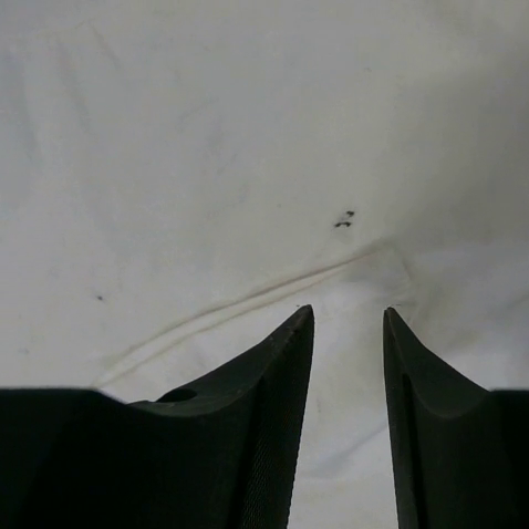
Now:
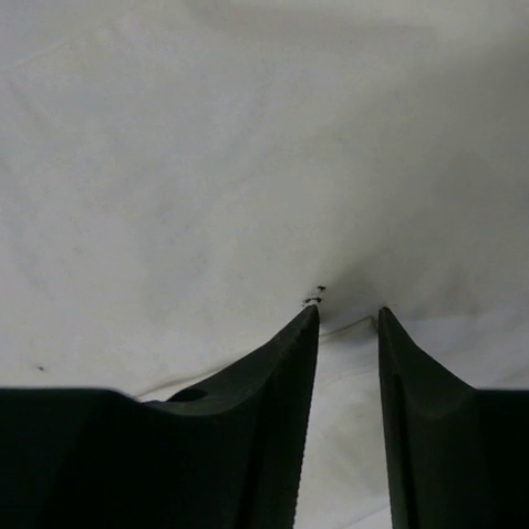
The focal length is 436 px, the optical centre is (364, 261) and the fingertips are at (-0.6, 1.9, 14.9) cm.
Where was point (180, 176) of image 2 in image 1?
[231, 110]
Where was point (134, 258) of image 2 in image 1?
[187, 188]
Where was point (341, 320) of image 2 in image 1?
[367, 243]
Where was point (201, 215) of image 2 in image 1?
[247, 146]
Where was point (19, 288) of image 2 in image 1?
[87, 220]
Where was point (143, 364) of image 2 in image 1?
[190, 292]
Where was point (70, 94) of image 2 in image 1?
[142, 36]
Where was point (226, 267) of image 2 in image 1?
[266, 195]
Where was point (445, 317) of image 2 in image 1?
[459, 244]
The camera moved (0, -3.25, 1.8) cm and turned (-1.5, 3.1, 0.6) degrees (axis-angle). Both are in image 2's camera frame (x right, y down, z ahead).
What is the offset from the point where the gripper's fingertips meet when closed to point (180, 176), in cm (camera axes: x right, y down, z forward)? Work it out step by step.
Match in image 1: (231, 110)
Lens distortion: small
With the camera's turn undone = (231, 110) rotated by (1.5, -3.1, -0.6) degrees = (202, 96)
Disparity in y = 96 - 176 = -80 px
Pixels from centre = 96 - 261 = -165 px
Depth = (focal length * move down - pixels from centre * move ahead) / disparity = (436 * (-3.25) - (-165) * 1.8) / (-80) = (-1417 - (-297)) / (-80) = -1120 / (-80) = 14.0 cm
Right of the camera = (x - centre x) * depth / focal length = (180 - 364) * 14.0 / 436 = -5.9 cm
Down from the camera = (y - centre y) * depth / focal length = (176 - 261) * 14.0 / 436 = -2.7 cm
From the fingertips = (right, down, depth) - fingertips = (-5.9, -2.7, 14.0) - (-0.6, 1.9, 14.9) = (-5.3, -4.6, -0.9) cm
Between the fingers? no
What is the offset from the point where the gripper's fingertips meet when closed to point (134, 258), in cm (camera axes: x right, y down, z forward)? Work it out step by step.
Match in image 1: (187, 188)
Lens distortion: small
With the camera's turn undone = (187, 188) rotated by (1.5, -3.1, -0.6) degrees = (157, 176)
Disparity in y = 176 - 258 = -82 px
Pixels from centre = 176 - 261 = -85 px
Depth = (focal length * move down - pixels from centre * move ahead) / disparity = (436 * (-3.25) - (-85) * 1.8) / (-82) = (-1417 - (-153)) / (-82) = -1264 / (-82) = 15.4 cm
Right of the camera = (x - centre x) * depth / focal length = (134 - 364) * 15.4 / 436 = -8.1 cm
Down from the camera = (y - centre y) * depth / focal length = (258 - 261) * 15.4 / 436 = -0.1 cm
From the fingertips = (right, down, depth) - fingertips = (-8.1, -0.1, 15.4) - (-0.6, 1.9, 14.9) = (-7.5, -2.0, 0.5) cm
Between the fingers? no
